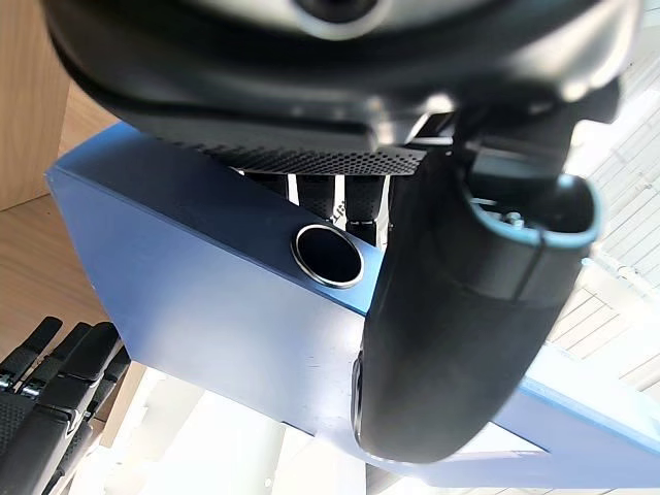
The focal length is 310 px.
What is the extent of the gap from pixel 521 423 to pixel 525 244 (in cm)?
13.5

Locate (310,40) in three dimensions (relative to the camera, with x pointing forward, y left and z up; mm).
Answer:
(42, 4, 30)

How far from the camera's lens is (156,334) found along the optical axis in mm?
156

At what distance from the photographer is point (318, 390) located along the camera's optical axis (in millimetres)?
153

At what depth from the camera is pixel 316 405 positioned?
169mm

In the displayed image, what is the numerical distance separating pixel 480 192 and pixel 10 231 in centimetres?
73.4

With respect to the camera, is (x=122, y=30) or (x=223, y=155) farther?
(x=223, y=155)

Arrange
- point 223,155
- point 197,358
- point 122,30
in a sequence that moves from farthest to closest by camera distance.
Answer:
point 197,358
point 223,155
point 122,30

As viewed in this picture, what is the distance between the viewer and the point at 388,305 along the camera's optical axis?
0.063m

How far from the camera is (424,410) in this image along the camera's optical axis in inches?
2.58

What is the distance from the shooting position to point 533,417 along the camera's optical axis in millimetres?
136

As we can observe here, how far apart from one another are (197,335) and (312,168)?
0.102 metres

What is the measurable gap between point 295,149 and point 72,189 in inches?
2.78

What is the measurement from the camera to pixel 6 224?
0.508 metres

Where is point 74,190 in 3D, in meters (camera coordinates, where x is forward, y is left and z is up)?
(0.086, 0.075, 0.020)

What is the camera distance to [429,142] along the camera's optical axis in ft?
0.211

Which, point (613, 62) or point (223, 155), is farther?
point (223, 155)

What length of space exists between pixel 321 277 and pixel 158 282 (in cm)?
7.0

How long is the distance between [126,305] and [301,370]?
8.4cm

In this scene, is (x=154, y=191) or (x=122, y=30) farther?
(x=154, y=191)

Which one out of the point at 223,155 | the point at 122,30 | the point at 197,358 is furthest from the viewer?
the point at 197,358

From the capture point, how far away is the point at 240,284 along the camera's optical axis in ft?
0.327

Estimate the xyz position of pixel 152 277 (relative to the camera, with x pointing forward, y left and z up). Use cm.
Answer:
(11.6, 7.2, -0.6)
